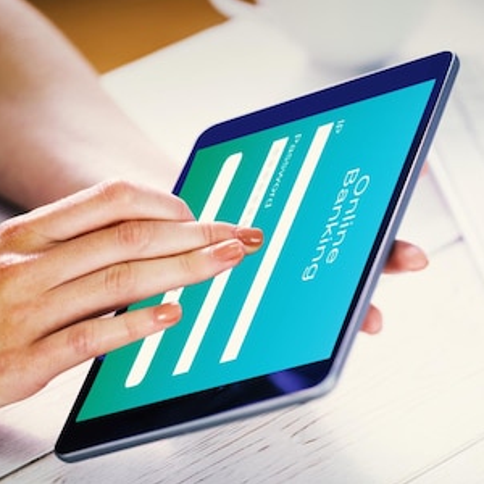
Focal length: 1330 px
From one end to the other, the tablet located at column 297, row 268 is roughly 223 millimetres.
